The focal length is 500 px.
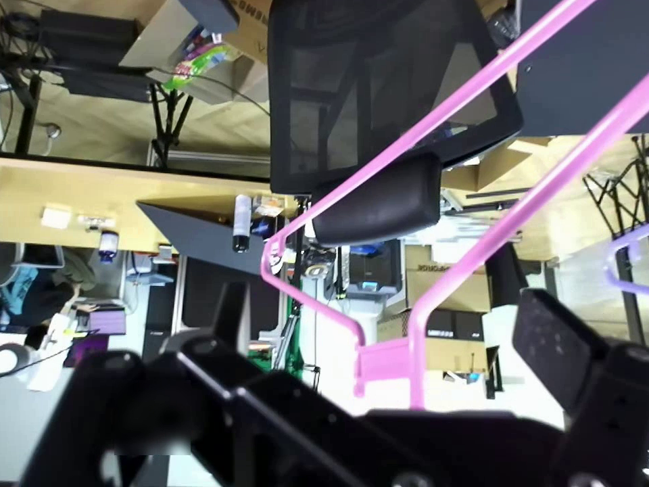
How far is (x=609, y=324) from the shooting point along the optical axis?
446.9 centimetres

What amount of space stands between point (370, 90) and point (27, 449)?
399.0 cm

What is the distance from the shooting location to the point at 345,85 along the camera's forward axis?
104.9 cm

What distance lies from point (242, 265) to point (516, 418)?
199.7 centimetres

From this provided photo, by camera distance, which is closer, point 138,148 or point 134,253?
point 138,148

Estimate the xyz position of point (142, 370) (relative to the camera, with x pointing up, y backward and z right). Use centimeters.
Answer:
(-2.8, -10.5, -4.0)

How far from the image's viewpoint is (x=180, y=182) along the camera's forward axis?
4.965 ft

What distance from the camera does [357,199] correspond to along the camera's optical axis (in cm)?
95.1

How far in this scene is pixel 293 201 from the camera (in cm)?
163.9

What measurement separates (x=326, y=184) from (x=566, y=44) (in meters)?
0.475

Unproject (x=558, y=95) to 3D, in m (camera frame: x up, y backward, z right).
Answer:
(0.250, -0.869, 0.393)

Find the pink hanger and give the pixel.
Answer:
[384,362]

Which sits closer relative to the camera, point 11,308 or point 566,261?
point 11,308

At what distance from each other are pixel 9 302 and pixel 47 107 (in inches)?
54.37

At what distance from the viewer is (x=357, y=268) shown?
4178mm

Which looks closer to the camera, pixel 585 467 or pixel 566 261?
pixel 585 467

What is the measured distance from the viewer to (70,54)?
1945mm

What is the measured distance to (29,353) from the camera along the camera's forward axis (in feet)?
4.852
